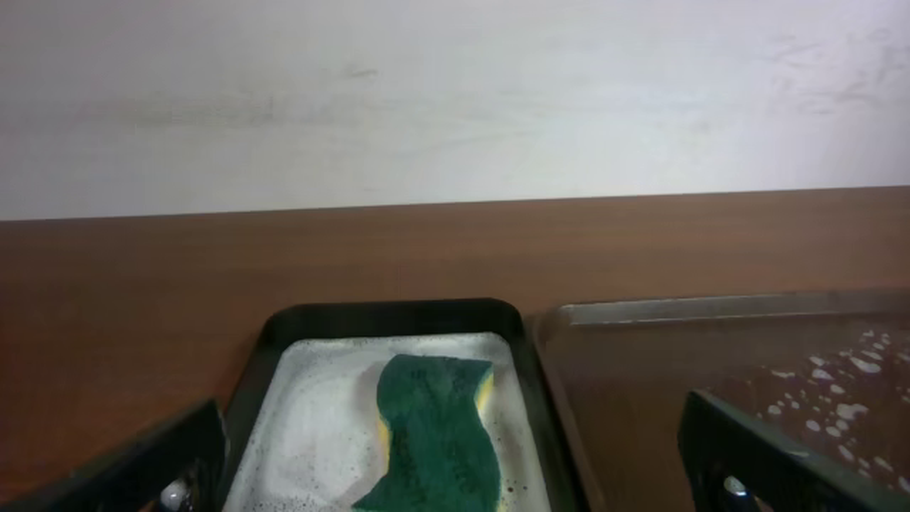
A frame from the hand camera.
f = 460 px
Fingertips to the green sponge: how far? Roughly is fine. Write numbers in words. sixteen centimetres
